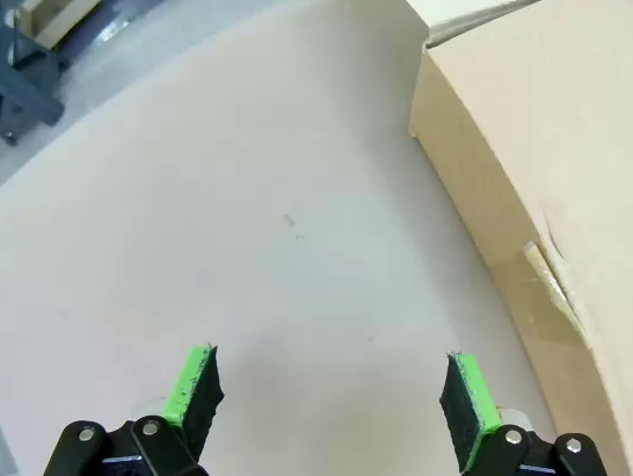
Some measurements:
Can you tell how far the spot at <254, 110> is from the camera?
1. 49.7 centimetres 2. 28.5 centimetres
2
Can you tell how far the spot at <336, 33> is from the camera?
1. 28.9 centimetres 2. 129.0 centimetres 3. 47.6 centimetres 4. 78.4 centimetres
1
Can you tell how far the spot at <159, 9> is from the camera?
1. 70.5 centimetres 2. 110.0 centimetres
2
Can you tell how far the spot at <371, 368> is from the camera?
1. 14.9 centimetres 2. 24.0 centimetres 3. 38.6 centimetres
2
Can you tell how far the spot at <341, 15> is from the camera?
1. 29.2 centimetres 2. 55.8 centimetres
1
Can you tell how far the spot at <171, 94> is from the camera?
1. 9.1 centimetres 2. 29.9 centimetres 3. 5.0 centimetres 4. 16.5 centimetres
2
